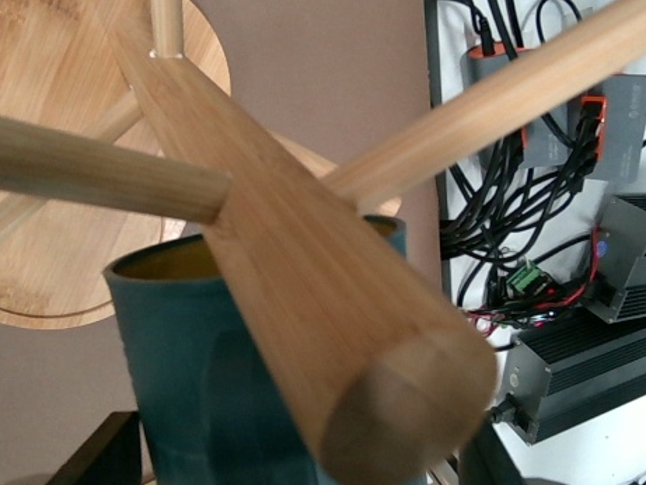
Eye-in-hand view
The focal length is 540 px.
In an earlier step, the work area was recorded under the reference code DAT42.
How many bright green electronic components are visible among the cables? There is one bright green component among the cables.
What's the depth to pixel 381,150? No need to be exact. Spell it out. Nine centimetres.
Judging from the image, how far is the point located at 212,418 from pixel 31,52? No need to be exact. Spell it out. Twenty-four centimetres.
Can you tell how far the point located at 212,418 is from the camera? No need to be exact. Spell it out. Ten centimetres.
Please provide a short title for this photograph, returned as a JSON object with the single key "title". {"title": "Wooden Stand in Close View Beside Electronic Equipment"}
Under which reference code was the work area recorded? Reference code DAT42.
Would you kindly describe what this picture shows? The picture shows a close view of a wooden post with protruding pegs in front of dark teal drinkware, with a round wooden surface on the left and black cables and grey electronic equipment on the right.
